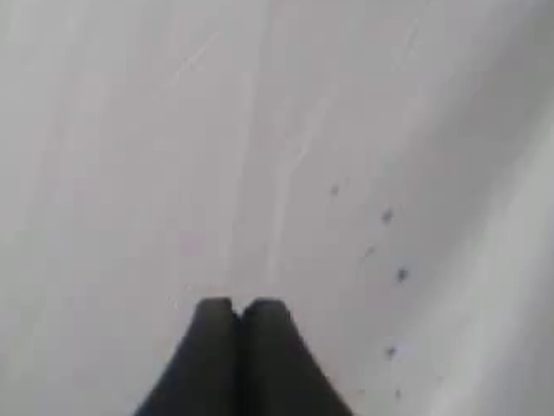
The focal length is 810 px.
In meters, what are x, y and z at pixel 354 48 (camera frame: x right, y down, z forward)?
(0.058, -0.120, 0.612)

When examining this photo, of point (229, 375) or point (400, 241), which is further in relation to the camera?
point (400, 241)

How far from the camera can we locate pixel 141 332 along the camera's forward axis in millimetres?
614

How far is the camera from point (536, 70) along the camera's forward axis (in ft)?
2.053

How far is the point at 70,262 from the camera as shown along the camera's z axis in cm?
61.0

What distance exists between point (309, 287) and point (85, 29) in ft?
0.845

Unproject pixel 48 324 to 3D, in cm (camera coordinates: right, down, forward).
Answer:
(-17.1, 8.7, 61.4)

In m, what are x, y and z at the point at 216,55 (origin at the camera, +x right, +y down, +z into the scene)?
(-0.046, -0.115, 0.607)

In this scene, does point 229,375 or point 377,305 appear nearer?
point 229,375

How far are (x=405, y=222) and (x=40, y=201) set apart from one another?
27.4 cm

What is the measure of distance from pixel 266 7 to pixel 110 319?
262 mm

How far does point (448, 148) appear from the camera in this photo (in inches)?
24.45

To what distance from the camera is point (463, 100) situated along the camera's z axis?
24.44 inches

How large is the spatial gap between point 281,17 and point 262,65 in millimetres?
39

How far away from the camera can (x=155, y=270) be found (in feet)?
2.003

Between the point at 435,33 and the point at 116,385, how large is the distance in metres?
0.355

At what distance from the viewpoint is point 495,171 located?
623 mm

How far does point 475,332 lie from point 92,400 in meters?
0.289

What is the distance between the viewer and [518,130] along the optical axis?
24.72 inches

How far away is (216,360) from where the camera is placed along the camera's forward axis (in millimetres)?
97

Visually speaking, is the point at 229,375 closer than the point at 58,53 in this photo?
Yes
